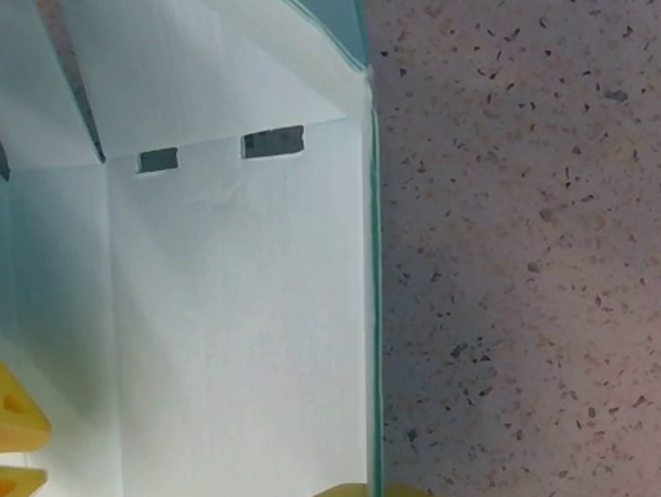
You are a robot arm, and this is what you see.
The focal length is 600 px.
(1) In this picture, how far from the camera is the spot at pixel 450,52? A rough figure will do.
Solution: 0.20 meters, roughly.
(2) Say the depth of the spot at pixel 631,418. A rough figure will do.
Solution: It's 0.18 meters away.
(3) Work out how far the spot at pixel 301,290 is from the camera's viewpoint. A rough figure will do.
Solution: Estimated at 0.19 meters.
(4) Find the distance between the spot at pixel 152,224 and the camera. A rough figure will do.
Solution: Somewhere near 0.20 meters.
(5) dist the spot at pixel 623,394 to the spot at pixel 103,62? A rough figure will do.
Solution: It's about 0.20 meters.
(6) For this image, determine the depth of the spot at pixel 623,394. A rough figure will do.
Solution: About 0.19 meters.
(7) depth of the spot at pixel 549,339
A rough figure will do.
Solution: 0.19 meters or so.
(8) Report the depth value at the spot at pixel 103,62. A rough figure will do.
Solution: The spot at pixel 103,62 sits about 0.20 meters away.
